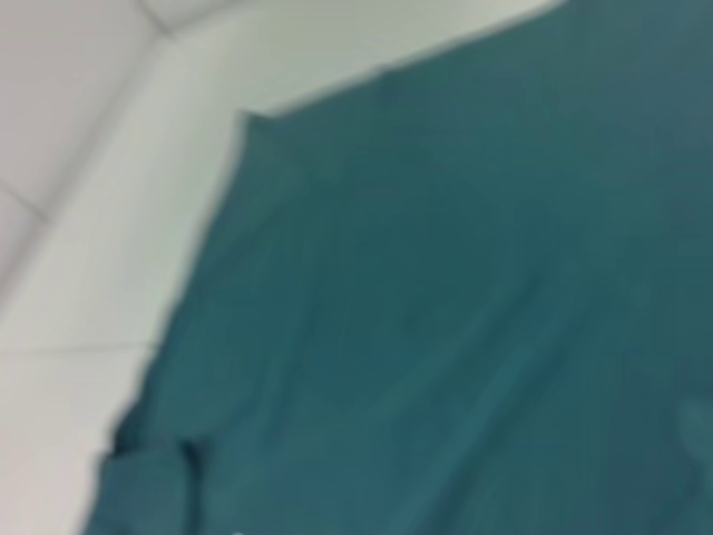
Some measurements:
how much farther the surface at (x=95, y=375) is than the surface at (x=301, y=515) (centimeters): 22.8
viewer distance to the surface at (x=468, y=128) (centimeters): 56.6
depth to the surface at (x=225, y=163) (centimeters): 76.8
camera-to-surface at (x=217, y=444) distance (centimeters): 49.4
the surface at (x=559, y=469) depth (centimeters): 34.4
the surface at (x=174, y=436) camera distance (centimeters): 52.5
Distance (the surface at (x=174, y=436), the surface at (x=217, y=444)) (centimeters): 5.1
